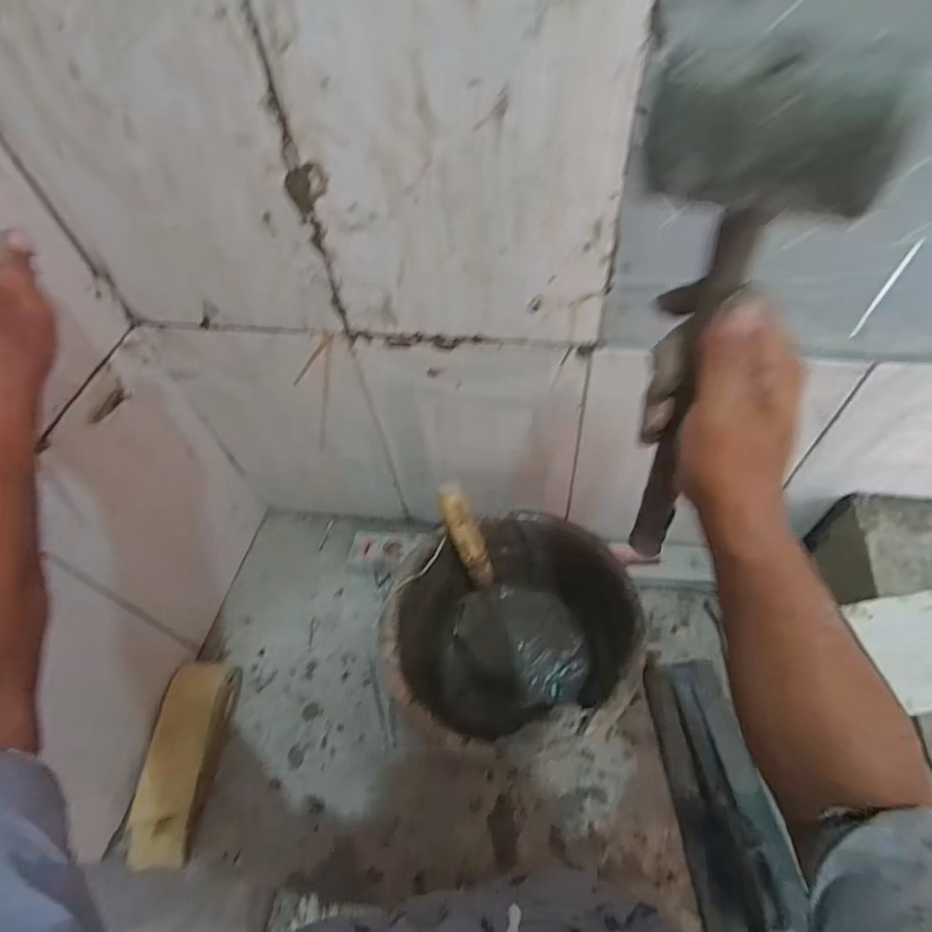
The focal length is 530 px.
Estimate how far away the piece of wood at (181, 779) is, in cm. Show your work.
Edges: (210, 661), (149, 870)
Physical size ≈ 28.0 cm
Apparent size = √((210 − 149)² + (870 − 661)²) = 218 px
Depth = focal length × physical size / apparent size = 530 × 28.0 / 218 = 68.1 cm
